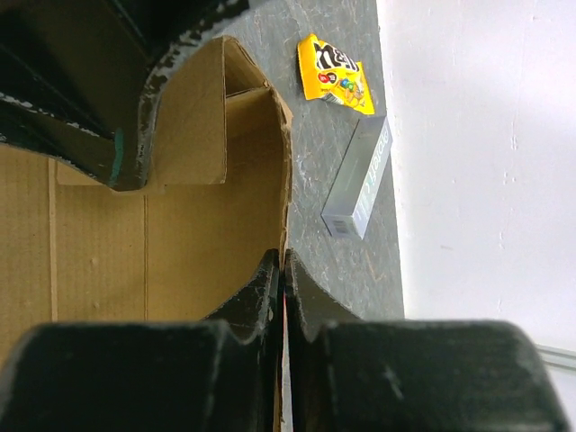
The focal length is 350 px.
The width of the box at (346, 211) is 5 cm.
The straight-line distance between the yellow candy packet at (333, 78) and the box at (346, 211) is 14 cm.
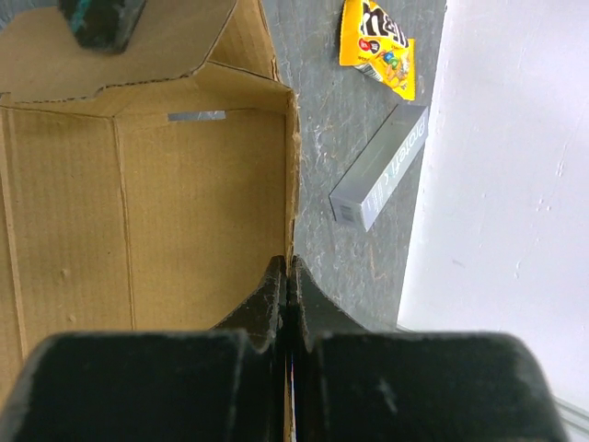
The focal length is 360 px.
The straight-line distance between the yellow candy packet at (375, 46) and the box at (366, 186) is 13 cm.
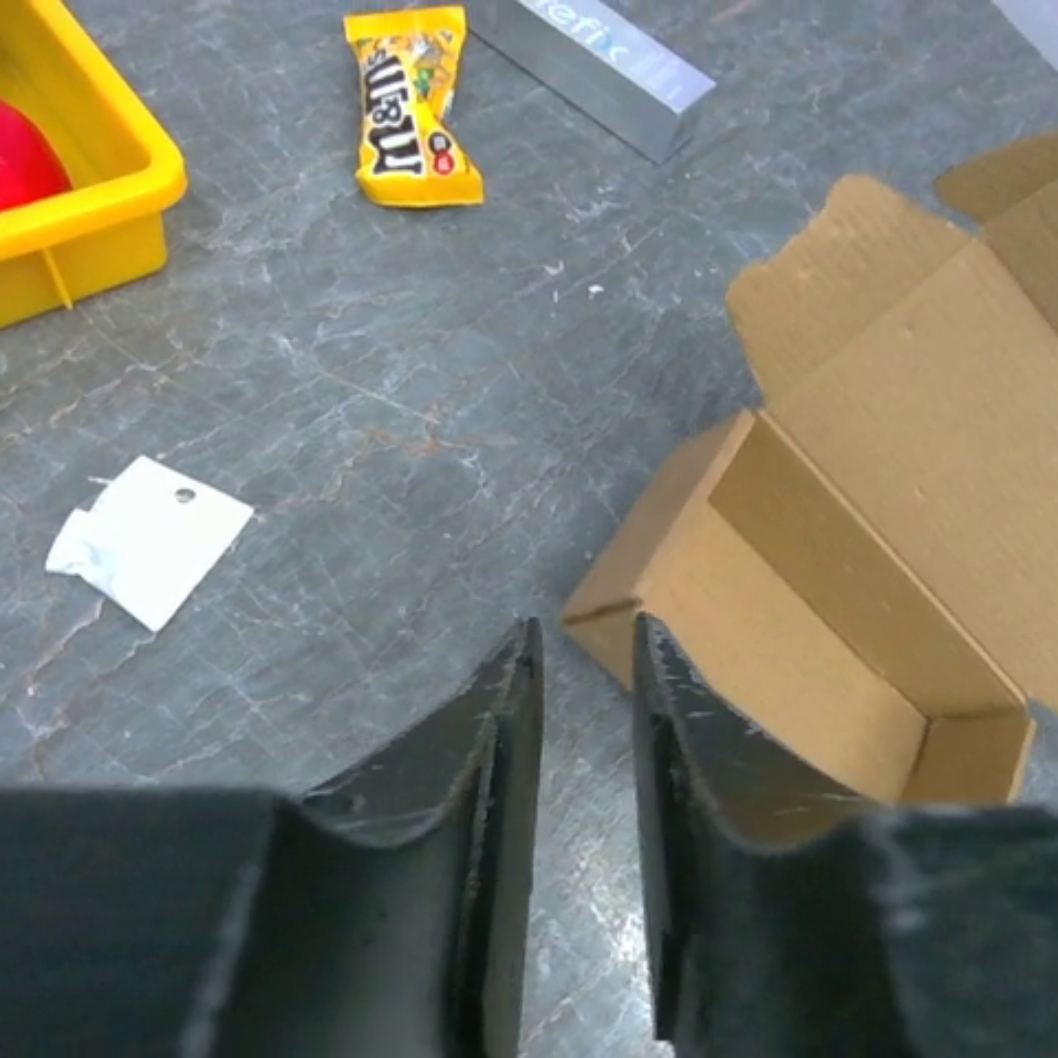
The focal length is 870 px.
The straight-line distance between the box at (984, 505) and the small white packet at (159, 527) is 32 cm.
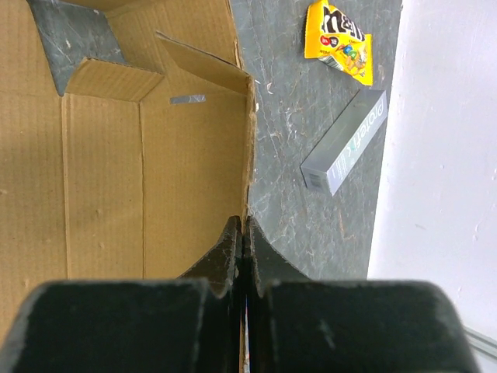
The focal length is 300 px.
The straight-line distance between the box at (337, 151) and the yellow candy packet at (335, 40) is 12 cm.
